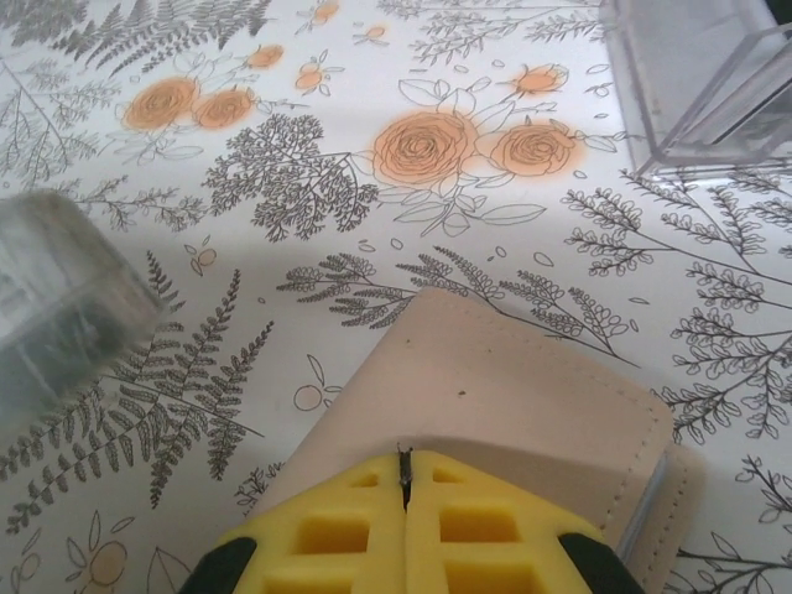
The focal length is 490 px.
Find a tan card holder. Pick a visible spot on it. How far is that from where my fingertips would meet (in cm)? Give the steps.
Where the fingertips would meet: pixel (405, 480), depth ≈ 9.3 cm
Tan card holder: pixel (460, 383), depth ≈ 9.8 cm
Forward = object depth − fingertip depth = 9.8 − 9.3 = 0.5 cm
Right of the fingertips ≈ 1.1 cm
Down from the fingertips ≈ -1.8 cm
Straight-line distance = √(forward² + right² + down²) = √(0.5² + 1.1² + (-1.8)²) = 2.2 cm
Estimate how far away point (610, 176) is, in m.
0.148
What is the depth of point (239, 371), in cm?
14.0
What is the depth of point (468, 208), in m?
0.153
